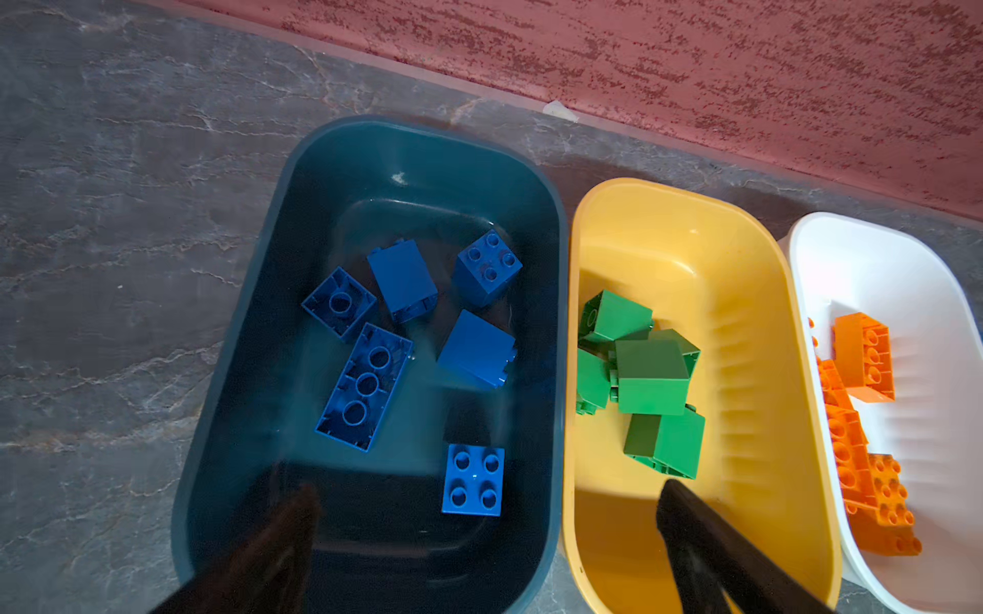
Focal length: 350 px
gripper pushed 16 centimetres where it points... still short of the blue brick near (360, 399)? no
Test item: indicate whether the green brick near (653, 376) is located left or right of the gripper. right
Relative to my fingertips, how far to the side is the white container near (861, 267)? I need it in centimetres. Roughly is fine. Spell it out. thirty-three centimetres right
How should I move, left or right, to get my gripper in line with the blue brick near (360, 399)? left
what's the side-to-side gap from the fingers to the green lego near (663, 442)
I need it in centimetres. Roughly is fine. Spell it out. eleven centimetres right
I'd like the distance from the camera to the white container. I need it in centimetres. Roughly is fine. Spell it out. thirty-one centimetres
